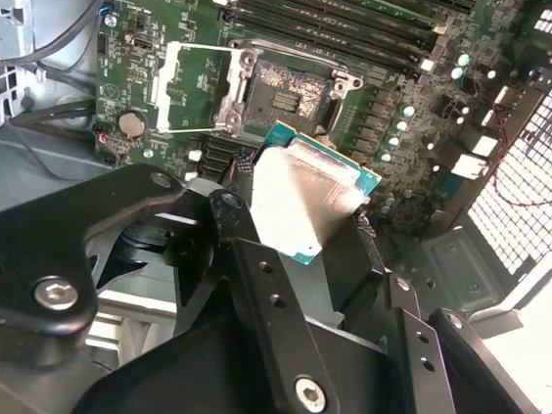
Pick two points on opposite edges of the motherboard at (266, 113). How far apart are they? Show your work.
Actual size ≈ 29.6 cm
Endpoints: (97, 113), (474, 113)
Apparent size = 474 - 97 = 377 px
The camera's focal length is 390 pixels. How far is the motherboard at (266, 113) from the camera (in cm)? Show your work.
Distance = focal length · actual size / apparent size = 390 · 29.6 / 377 = 30.6 cm
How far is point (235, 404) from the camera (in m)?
0.063
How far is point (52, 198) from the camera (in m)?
0.079
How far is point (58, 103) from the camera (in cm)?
32.0
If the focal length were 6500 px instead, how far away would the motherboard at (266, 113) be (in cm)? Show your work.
Distance = focal length · actual size / apparent size = 6500 · 29.6 / 377 = 510.3 cm
